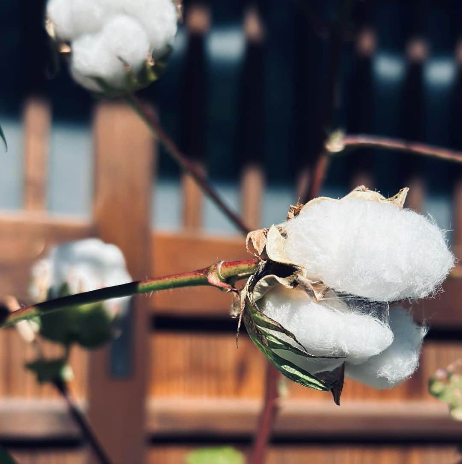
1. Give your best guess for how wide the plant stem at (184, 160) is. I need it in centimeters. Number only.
0.4
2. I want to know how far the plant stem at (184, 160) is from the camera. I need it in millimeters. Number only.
351
